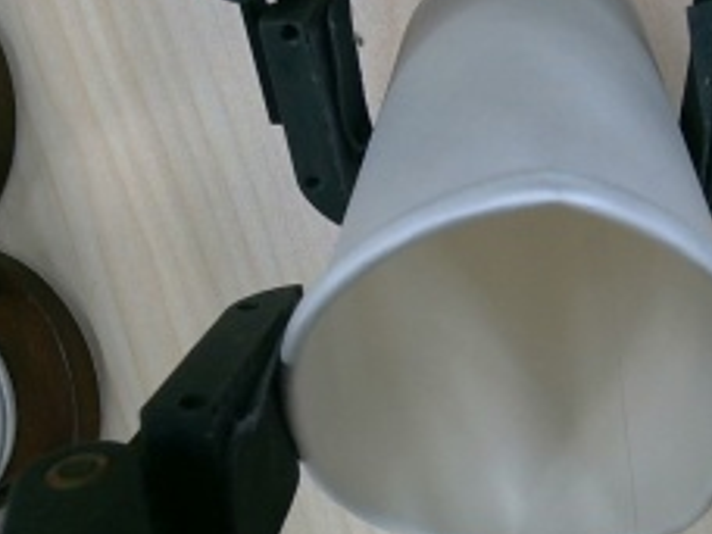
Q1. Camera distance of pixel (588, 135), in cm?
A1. 6.7

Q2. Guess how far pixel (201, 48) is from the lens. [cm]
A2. 21.6

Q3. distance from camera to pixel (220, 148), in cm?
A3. 21.5

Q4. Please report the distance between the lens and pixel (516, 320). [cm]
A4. 7.0

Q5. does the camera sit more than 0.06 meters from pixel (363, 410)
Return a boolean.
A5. true

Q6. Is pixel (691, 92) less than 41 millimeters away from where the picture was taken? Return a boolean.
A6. false

